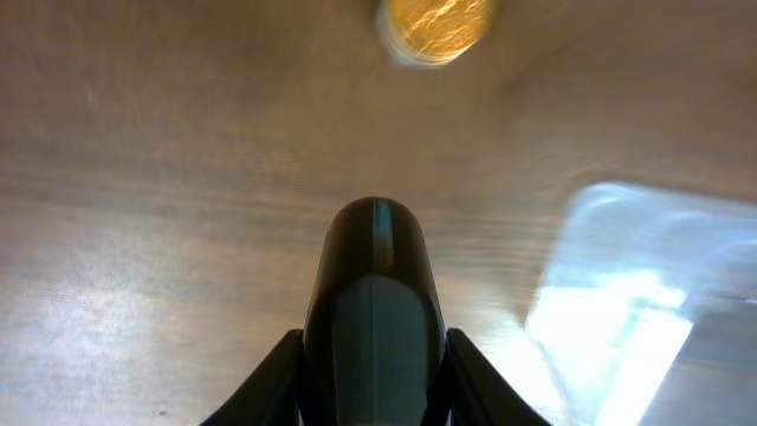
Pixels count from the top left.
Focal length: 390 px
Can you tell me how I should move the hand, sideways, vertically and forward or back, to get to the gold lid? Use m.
right by 0.024, up by 0.073, forward by 0.091
